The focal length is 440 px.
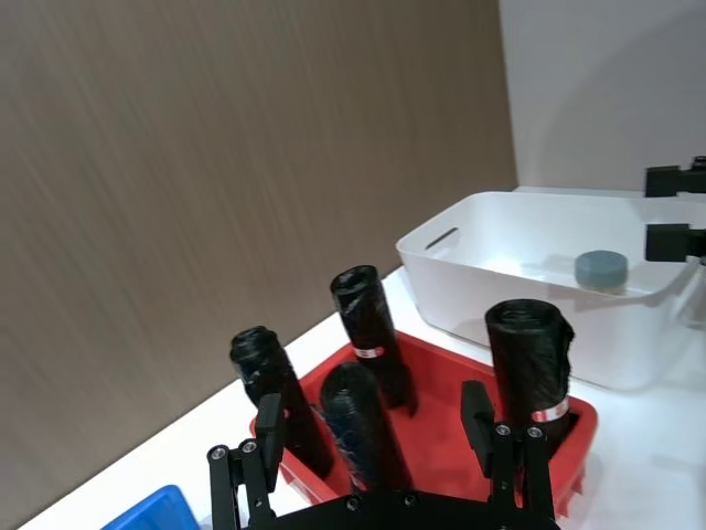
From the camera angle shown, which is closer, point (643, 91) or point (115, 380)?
point (115, 380)

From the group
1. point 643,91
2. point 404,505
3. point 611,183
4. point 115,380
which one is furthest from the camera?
point 611,183

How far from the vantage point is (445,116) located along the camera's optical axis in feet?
2.505

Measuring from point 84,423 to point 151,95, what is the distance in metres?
0.370

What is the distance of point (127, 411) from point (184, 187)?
272 mm

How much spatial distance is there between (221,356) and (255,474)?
44.8 centimetres

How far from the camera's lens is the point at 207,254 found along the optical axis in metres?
0.539

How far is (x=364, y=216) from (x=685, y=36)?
529 mm

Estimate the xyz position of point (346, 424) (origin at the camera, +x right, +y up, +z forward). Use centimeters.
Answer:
(-0.5, -9.8, 25.7)

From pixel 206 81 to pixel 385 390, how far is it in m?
0.399

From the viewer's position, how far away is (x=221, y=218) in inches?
21.34

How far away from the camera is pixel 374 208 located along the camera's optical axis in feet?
2.297

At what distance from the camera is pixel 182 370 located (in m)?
0.543

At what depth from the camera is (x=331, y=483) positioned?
396 millimetres

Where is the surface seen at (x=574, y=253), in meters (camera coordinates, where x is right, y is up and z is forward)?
(0.292, 0.008, 0.578)

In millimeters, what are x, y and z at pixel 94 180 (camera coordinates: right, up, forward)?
(-271, 82, 448)

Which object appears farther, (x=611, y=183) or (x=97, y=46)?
(x=611, y=183)

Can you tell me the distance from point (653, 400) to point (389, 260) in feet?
1.405

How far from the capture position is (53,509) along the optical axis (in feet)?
1.537

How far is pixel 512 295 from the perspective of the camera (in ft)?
1.409

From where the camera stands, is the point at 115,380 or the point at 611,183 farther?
the point at 611,183

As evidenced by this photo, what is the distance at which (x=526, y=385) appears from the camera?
0.284 meters

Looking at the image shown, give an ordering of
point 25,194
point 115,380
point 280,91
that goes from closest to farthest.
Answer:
1. point 25,194
2. point 115,380
3. point 280,91
